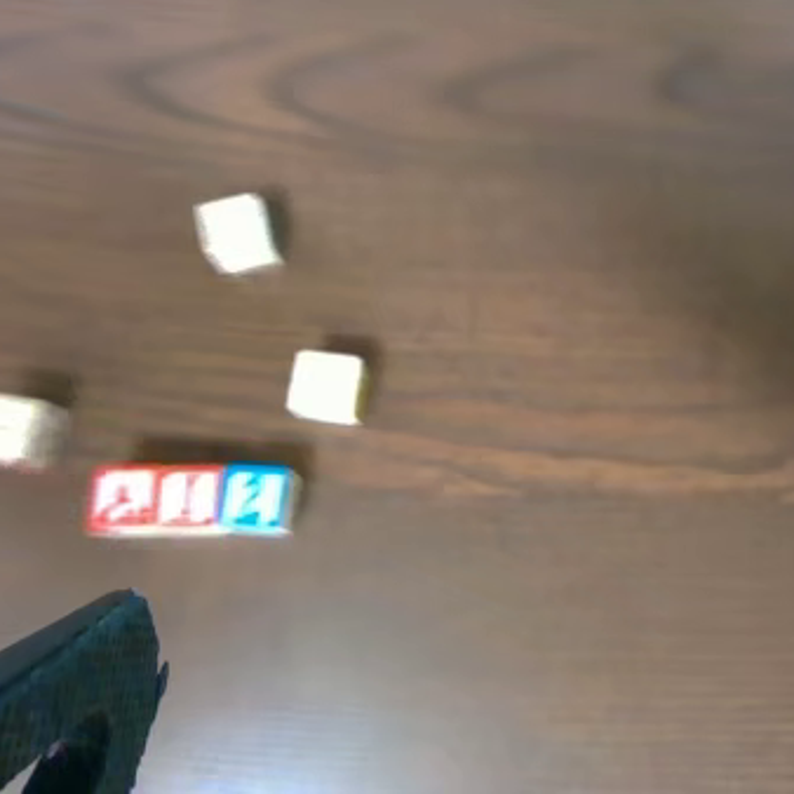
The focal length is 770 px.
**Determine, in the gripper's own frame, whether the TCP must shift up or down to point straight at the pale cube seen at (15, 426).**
down

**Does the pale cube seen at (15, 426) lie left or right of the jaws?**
left

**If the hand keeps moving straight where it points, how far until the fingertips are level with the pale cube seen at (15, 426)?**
~0.252 m

